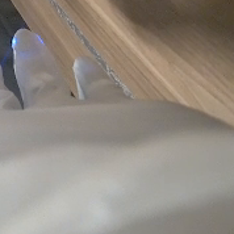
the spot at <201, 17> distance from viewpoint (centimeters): 16.3
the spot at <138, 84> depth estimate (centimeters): 27.7
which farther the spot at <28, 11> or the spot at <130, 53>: spot at <28, 11>
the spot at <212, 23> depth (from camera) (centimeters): 15.9
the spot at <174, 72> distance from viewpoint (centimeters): 21.4
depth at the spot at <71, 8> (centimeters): 31.4
